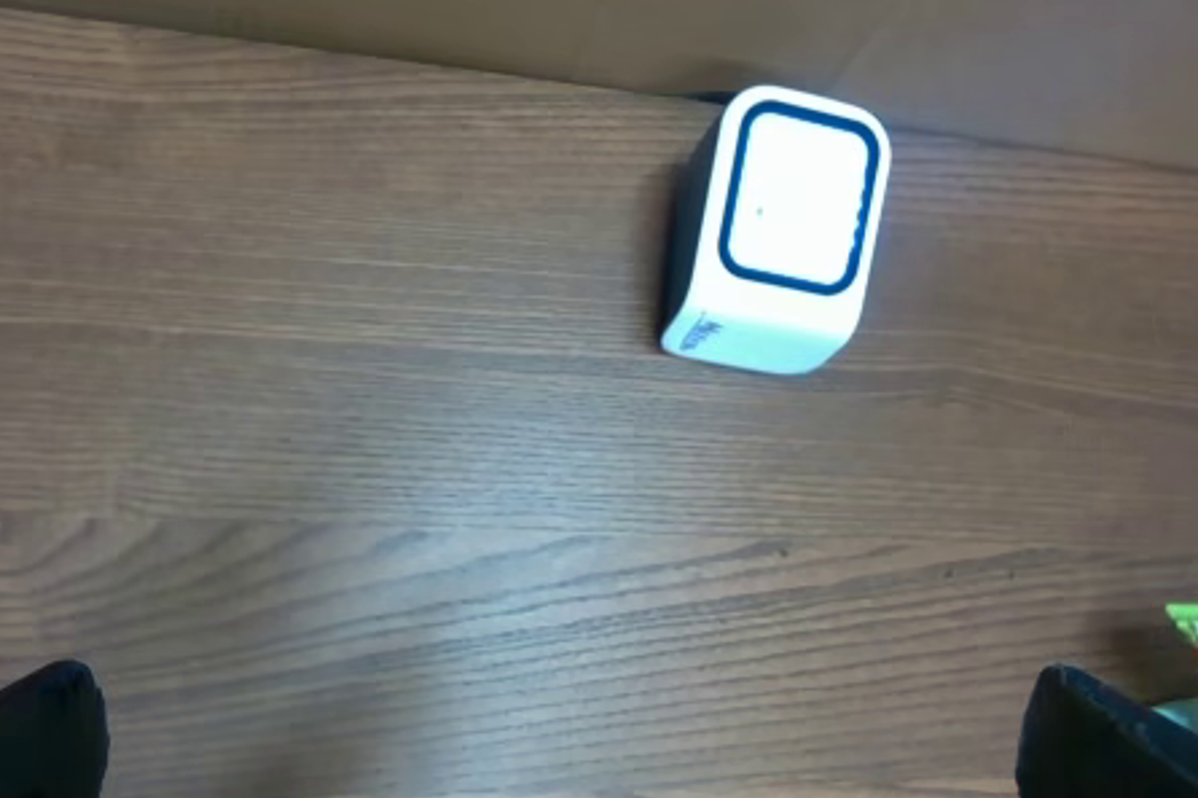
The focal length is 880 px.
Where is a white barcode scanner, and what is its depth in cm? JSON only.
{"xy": [782, 184], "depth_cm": 41.6}
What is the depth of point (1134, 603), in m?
0.49
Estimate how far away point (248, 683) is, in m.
0.39
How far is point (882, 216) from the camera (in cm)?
52.0
